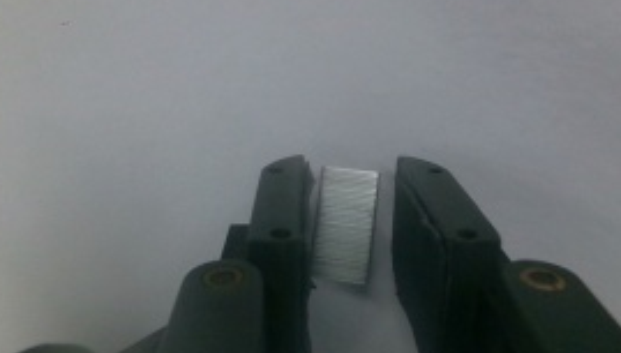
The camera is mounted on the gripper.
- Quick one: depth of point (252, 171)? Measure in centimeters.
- It's about 12 cm away.
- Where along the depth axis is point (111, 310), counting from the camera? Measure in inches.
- Depth: 5 in.
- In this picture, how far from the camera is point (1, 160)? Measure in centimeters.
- 13 cm, roughly.
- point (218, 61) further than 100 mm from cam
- Yes
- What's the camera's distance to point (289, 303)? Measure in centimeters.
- Estimated at 7 cm.
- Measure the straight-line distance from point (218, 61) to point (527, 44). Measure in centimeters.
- Close to 7 cm.
